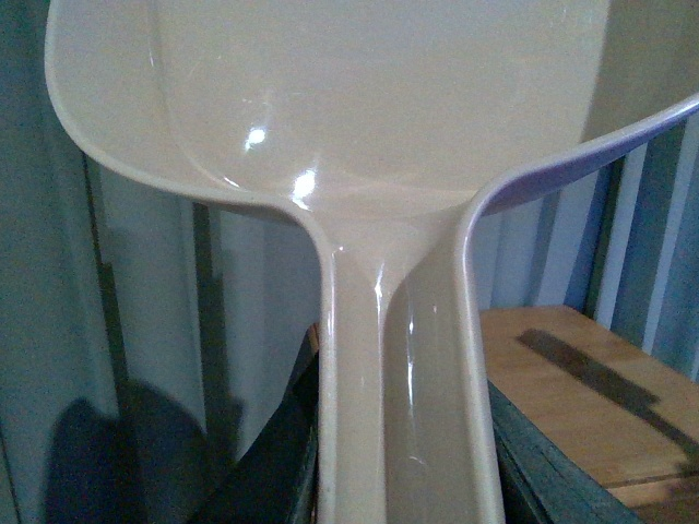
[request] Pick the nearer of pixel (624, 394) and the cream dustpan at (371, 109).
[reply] The cream dustpan at (371, 109)
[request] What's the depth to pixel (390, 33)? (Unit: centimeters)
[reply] 16.9 cm
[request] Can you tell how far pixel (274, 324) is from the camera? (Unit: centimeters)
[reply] 68.4 cm
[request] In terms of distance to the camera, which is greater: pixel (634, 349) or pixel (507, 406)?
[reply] Pixel (634, 349)
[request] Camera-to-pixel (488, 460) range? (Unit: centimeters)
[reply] 6.4 cm
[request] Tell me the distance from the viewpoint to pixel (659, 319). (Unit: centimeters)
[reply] 76.1 cm
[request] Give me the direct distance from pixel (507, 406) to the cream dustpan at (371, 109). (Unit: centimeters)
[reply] 12.5 cm
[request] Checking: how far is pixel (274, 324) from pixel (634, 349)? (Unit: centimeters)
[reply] 56.8 cm
